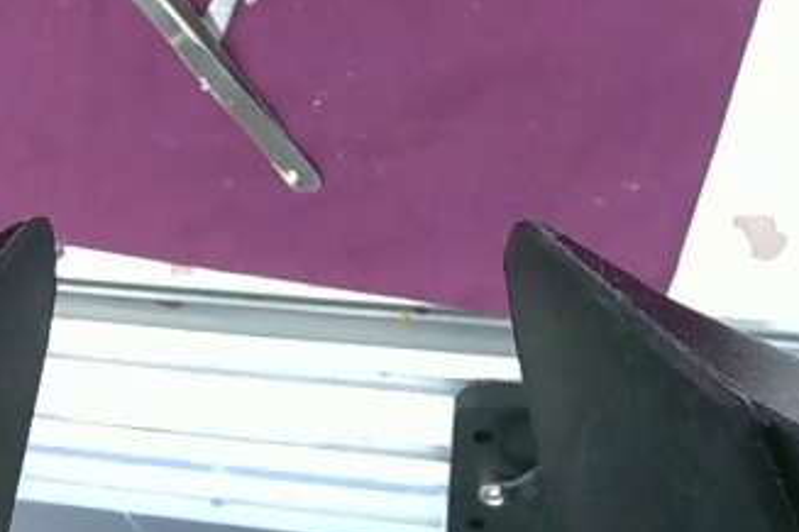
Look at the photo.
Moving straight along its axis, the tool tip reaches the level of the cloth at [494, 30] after 0.107 m.
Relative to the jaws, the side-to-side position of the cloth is 0.057 m right.
